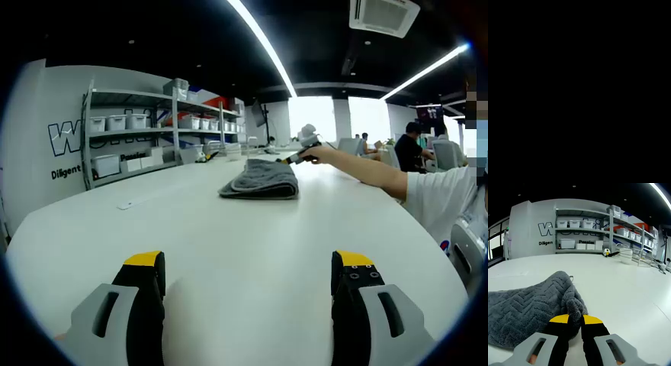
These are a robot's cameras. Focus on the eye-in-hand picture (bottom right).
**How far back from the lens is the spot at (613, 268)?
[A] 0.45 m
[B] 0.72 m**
A

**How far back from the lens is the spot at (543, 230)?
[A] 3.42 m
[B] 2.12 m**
B

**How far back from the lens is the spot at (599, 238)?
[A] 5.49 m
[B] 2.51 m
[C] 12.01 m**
B

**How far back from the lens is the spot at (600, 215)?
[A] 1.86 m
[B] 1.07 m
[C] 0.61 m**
A

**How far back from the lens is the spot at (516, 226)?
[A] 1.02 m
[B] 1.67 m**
B

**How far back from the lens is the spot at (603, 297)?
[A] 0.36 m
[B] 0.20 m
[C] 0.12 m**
B

